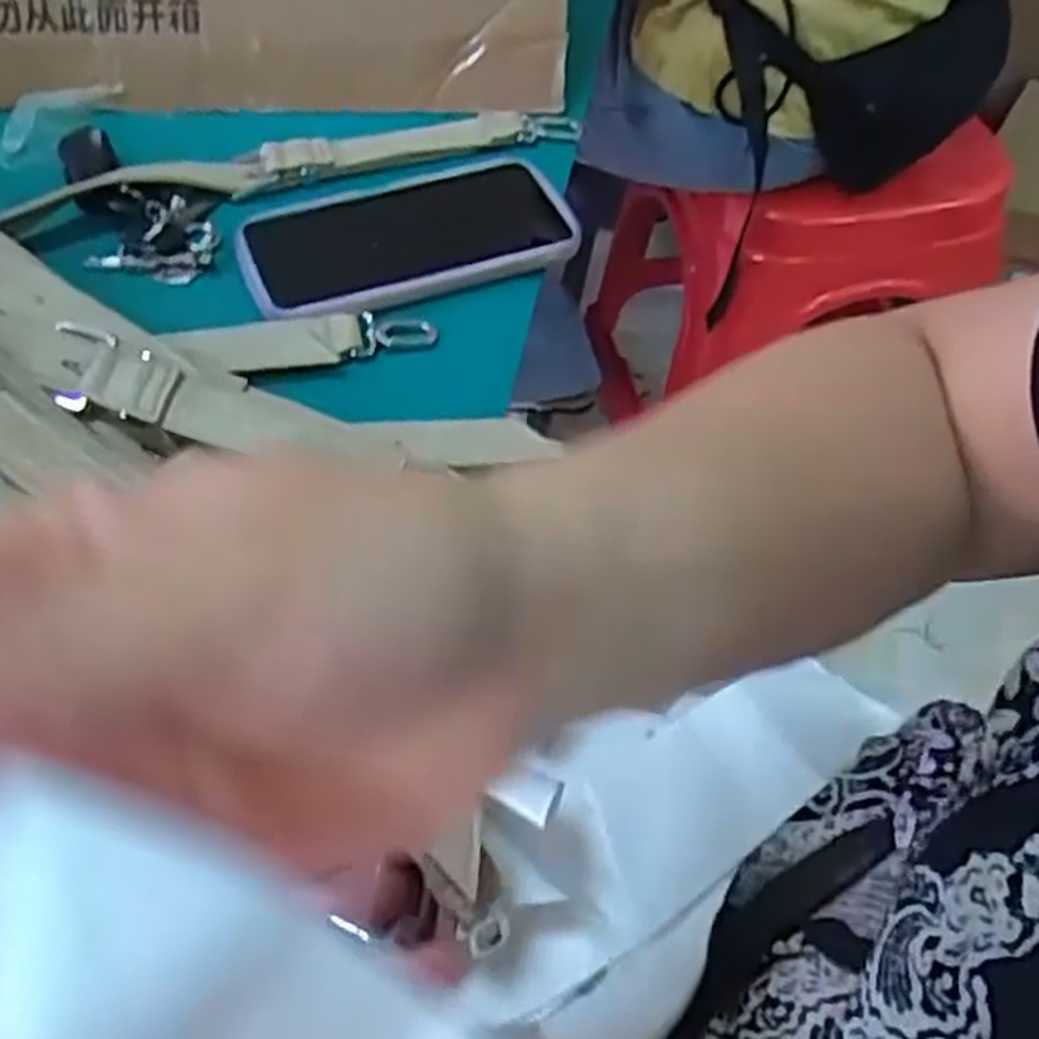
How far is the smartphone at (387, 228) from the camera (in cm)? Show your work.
Edges: (245, 279), (567, 204)
True size across the line of sight: about 17.2 cm
Apparent size = sqrt((567 - 245)^2 + (279 - 204)^2) = 331 px
Focal length: about 990 px
Distance = focal length * true size / apparent size = 990 * 17.2 / 331 = 51.4 cm
